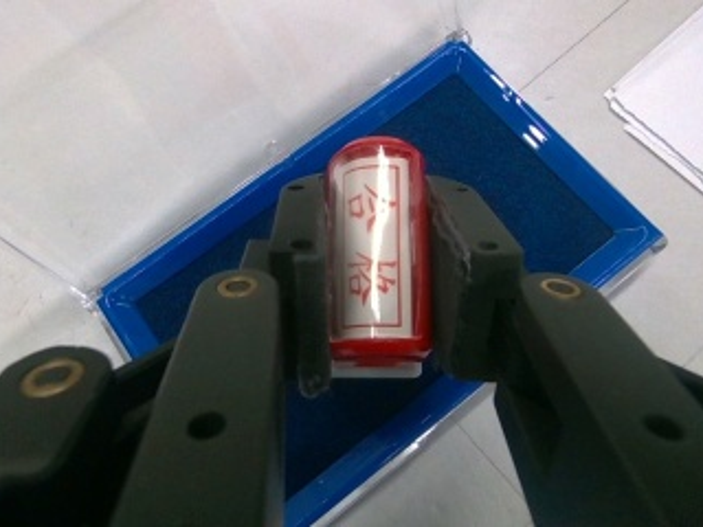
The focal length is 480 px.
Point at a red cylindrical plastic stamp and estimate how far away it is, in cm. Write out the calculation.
Pixel: (376, 185)
Endpoints: (375, 137), (381, 367)
Span in pixels = √((381 - 375)² + (367 - 137)²) = 230 px
Actual span ≈ 5.0 cm
Depth = focal length × actual span / span in pixels = 480 × 5.0 / 230 = 10.4 cm
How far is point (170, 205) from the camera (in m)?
0.156
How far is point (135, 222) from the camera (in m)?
0.154
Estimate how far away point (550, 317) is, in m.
0.071
